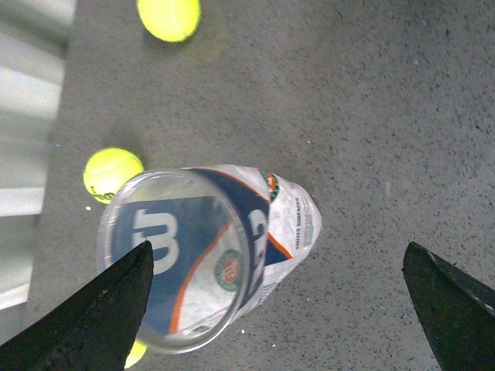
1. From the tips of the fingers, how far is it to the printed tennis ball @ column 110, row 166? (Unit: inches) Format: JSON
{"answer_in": 11.9}
